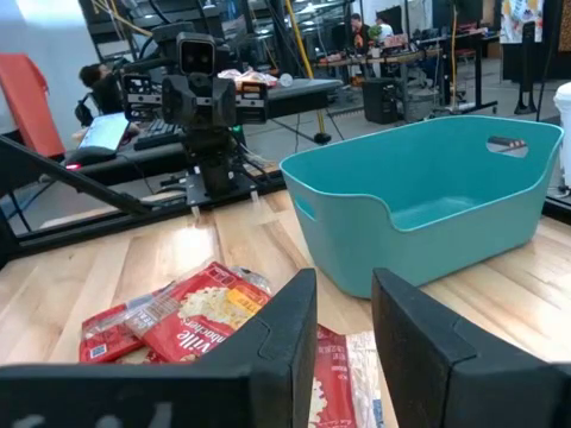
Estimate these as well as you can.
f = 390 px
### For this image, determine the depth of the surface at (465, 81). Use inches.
176.4 in

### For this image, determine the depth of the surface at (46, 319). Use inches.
18.3 in

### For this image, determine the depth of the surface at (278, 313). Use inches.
3.0 in

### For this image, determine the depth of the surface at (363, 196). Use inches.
12.3 in

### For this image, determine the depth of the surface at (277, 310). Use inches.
3.0 in

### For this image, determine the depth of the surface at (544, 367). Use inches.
1.5 in

